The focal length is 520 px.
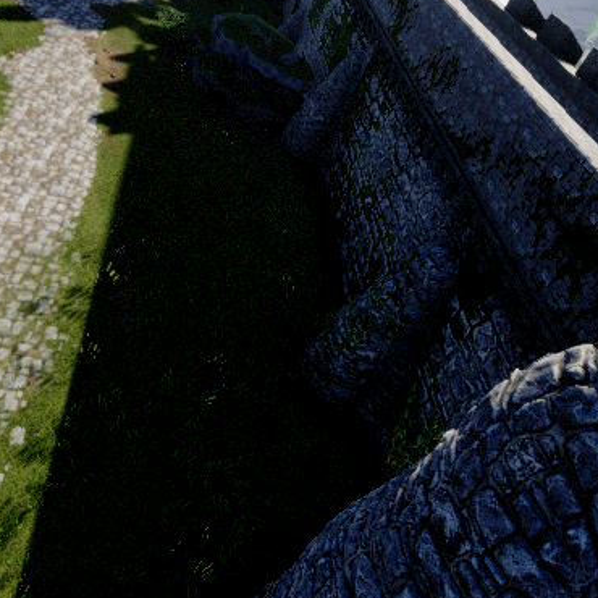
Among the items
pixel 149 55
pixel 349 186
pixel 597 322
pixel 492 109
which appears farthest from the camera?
pixel 149 55

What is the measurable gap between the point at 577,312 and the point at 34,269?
14.0 meters

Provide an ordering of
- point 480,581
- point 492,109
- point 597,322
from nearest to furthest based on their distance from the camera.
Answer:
point 480,581 < point 597,322 < point 492,109

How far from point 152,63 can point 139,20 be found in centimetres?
457

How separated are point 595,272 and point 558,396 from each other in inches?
163

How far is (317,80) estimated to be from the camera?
28.1 meters

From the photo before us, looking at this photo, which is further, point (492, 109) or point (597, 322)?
point (492, 109)

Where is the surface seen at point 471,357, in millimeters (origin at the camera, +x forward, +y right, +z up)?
(12174, 4160, -1365)

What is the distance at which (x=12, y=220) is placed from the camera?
16481 millimetres

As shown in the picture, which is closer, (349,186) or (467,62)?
(467,62)

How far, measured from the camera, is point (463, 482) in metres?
6.26

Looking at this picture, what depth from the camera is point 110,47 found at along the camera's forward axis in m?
25.5

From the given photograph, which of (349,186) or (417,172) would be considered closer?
(417,172)

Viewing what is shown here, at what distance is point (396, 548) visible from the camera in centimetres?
727

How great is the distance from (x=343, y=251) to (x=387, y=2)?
10.2 meters

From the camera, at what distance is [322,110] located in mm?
23358

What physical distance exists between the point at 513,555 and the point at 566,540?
66cm

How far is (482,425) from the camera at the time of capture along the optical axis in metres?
6.23

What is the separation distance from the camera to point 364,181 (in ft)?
64.5

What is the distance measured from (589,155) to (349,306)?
26.8ft

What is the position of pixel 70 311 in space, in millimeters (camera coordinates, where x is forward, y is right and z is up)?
(15208, -5929, -157)

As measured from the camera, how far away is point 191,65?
27.1 metres

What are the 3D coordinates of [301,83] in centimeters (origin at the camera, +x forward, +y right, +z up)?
(2617, 19, 1142)
